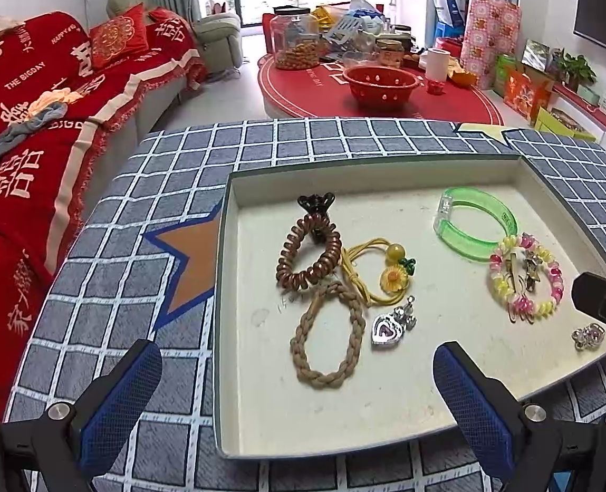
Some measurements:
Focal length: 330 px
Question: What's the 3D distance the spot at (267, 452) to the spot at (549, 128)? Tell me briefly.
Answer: The distance separating the spot at (267, 452) and the spot at (549, 128) is roughly 7.0 feet.

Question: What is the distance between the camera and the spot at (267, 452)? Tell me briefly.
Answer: Seen from the camera, the spot at (267, 452) lies at a depth of 0.5 feet.

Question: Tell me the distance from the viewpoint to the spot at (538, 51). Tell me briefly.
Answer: The camera sees the spot at (538, 51) at a depth of 5.5 feet.

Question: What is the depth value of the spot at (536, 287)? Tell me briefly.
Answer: The depth of the spot at (536, 287) is 0.7 feet.

